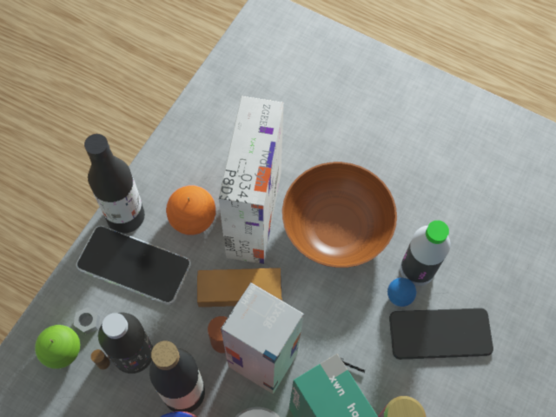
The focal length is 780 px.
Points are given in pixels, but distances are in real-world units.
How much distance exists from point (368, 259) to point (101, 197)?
392 millimetres

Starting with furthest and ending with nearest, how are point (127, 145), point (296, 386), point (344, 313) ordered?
point (127, 145) > point (344, 313) > point (296, 386)

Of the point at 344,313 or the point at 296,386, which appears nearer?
the point at 296,386

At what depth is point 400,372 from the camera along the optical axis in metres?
1.118

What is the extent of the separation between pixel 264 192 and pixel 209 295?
0.725 feet

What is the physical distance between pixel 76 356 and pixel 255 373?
259 mm

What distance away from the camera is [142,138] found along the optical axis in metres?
2.250

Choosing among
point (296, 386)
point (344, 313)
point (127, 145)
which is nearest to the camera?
point (296, 386)

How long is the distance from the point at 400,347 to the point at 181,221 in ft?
1.214

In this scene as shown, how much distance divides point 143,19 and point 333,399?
1.782 metres

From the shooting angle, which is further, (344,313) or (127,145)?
(127,145)

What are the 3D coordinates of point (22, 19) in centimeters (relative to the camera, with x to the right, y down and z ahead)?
(-79.2, -58.5, 241.5)

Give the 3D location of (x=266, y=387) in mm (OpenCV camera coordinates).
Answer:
(-16, 252, 1090)

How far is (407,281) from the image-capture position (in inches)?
44.66

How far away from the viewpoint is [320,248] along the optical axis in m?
1.187

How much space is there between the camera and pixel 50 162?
2.213 m

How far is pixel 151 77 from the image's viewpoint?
233.5 centimetres

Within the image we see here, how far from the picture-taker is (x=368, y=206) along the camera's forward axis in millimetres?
1209

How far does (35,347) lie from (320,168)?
0.489 m

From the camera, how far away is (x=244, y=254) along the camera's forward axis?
115.9cm

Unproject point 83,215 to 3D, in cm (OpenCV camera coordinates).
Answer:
(-53.5, 2.0, 214.8)

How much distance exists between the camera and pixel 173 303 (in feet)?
3.789
